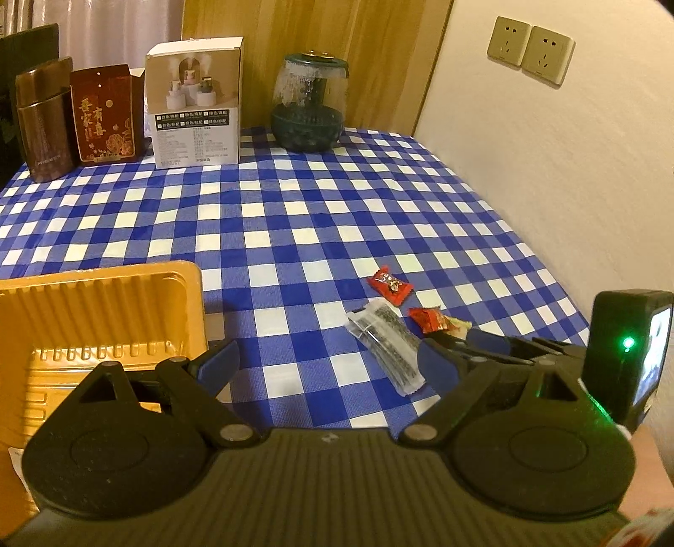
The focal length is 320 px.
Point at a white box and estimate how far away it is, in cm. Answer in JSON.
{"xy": [193, 78], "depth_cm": 33.5}
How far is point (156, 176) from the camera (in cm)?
39.9
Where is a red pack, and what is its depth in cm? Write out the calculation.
Position in the image: (394, 289)
Edges: (376, 272), (406, 297)
Size in pixels = sqrt((406 - 376)^2 + (297 - 272)^2) = 39 px
Actual size ≈ 3.9 cm
Distance = focal length * actual size / size in pixels = 320 * 3.9 / 39 = 32.0 cm
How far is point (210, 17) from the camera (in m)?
0.371
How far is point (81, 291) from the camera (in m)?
0.183
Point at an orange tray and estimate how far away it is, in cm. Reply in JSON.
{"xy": [137, 316], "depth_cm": 21.1}
